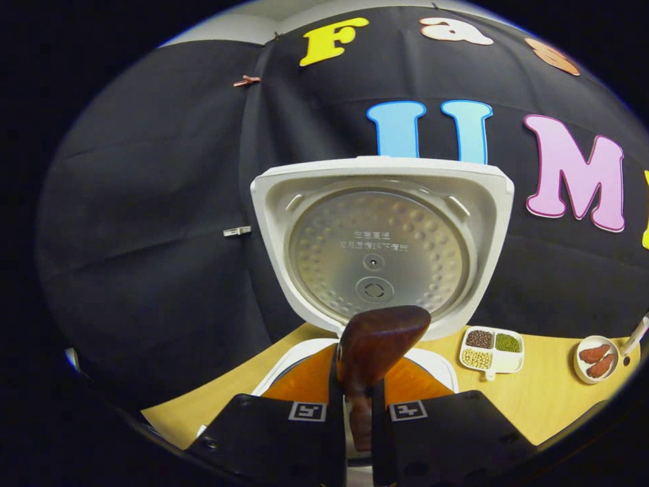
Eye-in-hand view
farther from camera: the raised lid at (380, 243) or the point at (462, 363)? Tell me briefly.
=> Looks like the point at (462, 363).
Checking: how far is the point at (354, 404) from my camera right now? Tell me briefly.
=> About 2.9 inches from the camera.
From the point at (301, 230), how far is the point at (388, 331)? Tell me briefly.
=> Estimated: 6.0 inches.
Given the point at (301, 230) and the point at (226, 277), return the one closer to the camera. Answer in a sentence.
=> The point at (301, 230) is closer.
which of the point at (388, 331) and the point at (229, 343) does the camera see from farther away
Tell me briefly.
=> Farther: the point at (229, 343)
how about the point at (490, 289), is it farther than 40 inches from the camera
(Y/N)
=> N.
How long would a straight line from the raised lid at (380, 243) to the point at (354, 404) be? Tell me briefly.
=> Roughly 6.0 inches in a straight line.
